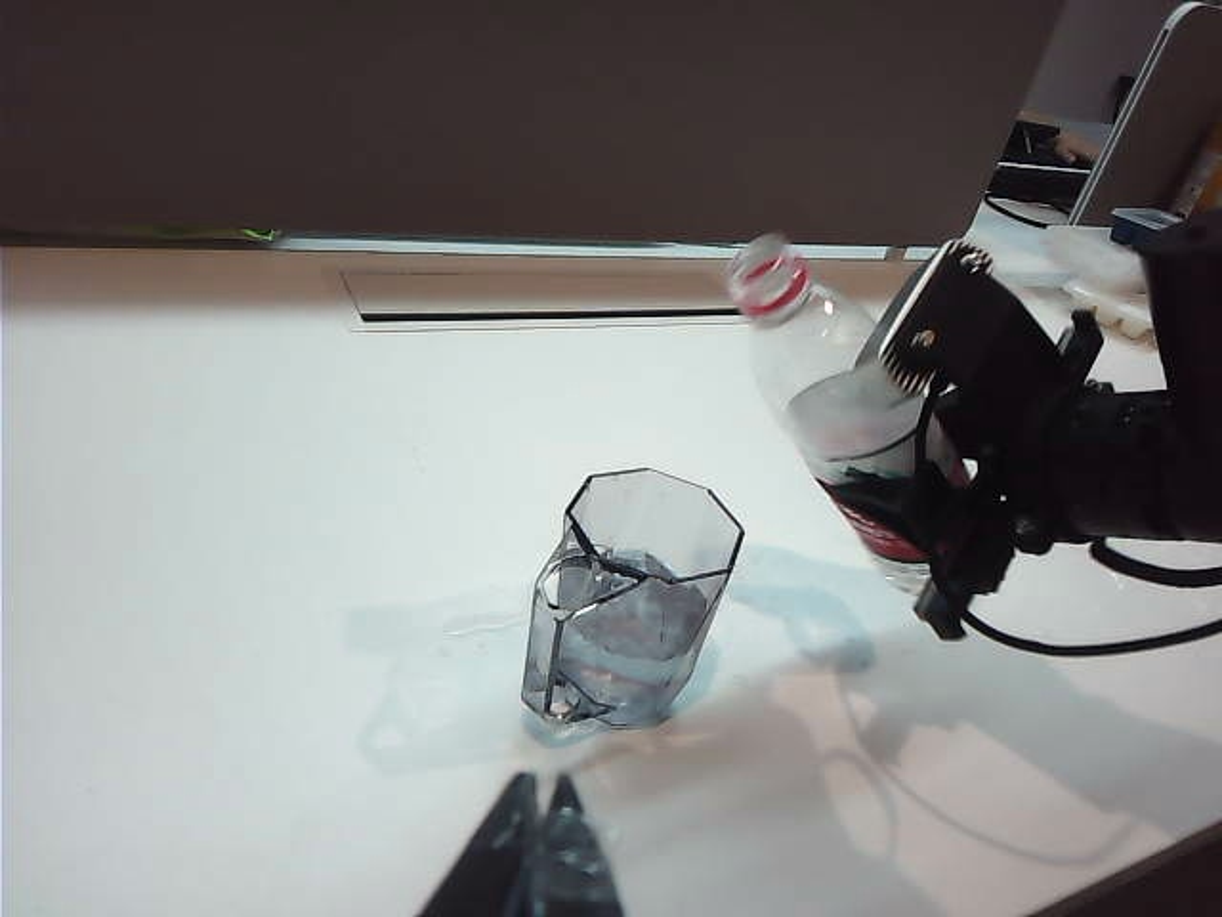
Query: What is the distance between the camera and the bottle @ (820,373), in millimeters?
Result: The bottle @ (820,373) sits about 361 mm away.
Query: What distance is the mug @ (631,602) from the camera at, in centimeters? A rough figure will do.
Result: The camera is 35 cm from the mug @ (631,602).
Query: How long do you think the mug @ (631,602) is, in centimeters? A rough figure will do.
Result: 12 cm.
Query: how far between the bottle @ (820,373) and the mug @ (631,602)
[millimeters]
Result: It comes to 123 mm.
